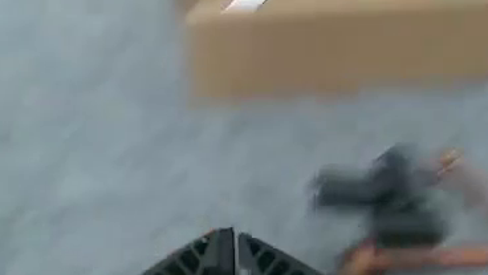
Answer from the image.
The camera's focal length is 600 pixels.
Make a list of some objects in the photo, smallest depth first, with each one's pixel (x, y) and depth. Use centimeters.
black plastic part: [422, 226]; 28.0 cm
black plastic part: [332, 187]; 29.2 cm
black plastic part: [391, 172]; 30.4 cm

